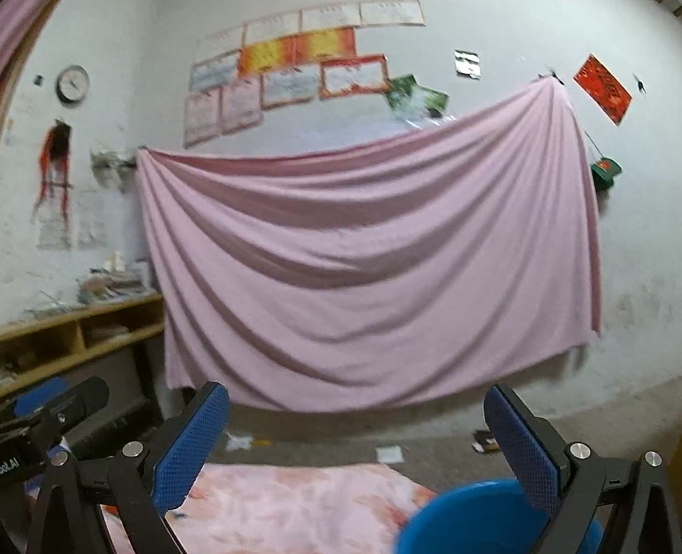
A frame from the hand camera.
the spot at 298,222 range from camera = 1.088 metres
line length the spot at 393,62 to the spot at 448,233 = 0.762 metres
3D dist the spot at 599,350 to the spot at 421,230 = 0.990 metres
